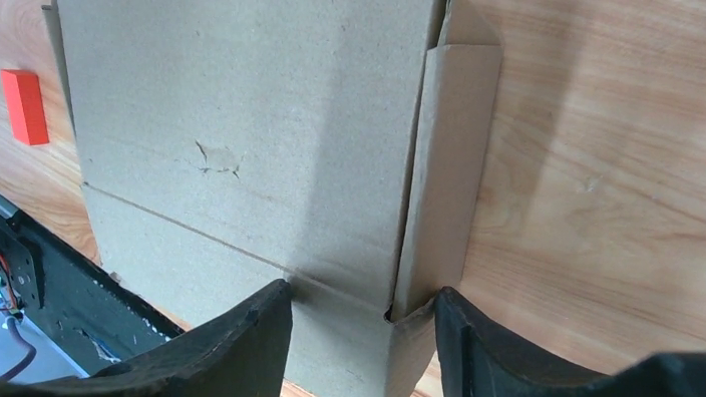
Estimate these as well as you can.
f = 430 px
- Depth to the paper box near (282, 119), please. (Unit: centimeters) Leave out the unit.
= 13
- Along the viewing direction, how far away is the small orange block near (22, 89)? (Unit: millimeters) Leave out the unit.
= 304
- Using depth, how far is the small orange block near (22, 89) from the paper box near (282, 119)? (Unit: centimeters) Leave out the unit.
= 29
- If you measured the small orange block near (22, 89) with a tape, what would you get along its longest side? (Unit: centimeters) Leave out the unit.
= 5
